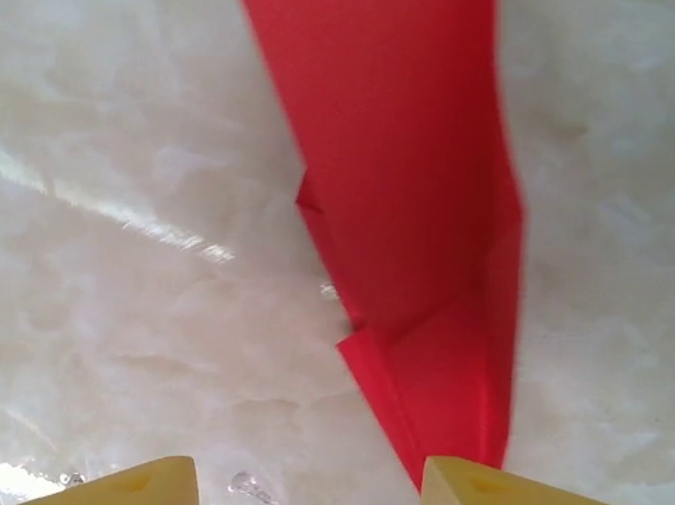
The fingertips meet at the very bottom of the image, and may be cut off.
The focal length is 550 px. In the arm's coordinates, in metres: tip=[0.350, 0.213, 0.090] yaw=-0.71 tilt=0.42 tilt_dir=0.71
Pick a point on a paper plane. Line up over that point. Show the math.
Paper plane: pixel (415, 199)
Spot straight below the gripper: (292, 377)
Error right in the picture ≈ 0.038 m
Error up in the picture ≈ 0.055 m
Picture right, in the arm's axes = (cos(yaw), sin(yaw)) = (cos(-0.71), sin(-0.71)) = (0.758, -0.652)
Picture up, in the arm's axes = (-sin(yaw), cos(yaw)) = (0.652, 0.758)
Move = error right × picture right + error up × picture up = 0.038 × (0.758, -0.652) + 0.055 × (0.652, 0.758) = (0.065, 0.017) m
New position = tip + move = (0.350, 0.213) + (0.065, 0.017) = (0.415, 0.230) m
Distance to move = √(0.065² + 0.017²) = 0.067 m
Already lined up (within 0.02 m)? 0.067 ≥ 0.02, so no
